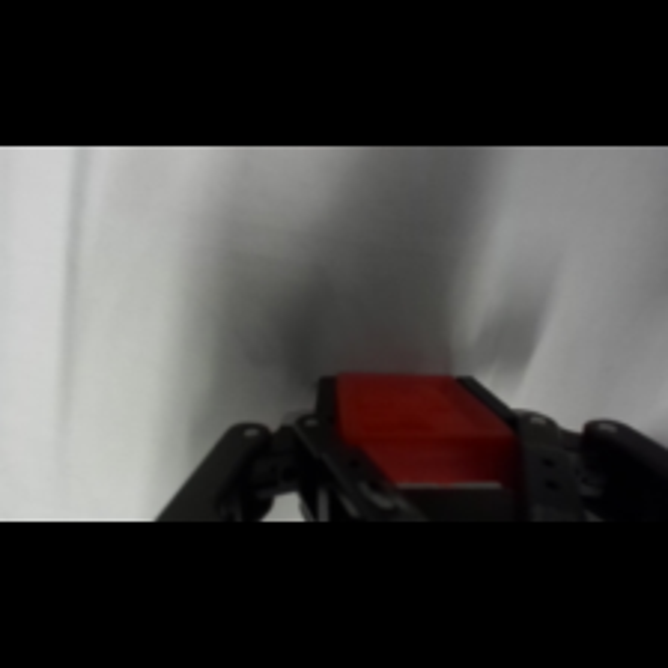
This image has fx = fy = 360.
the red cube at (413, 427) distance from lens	107 millimeters.
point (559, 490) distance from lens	78 millimeters.
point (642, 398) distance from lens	171 millimeters.
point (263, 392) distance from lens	166 millimeters.
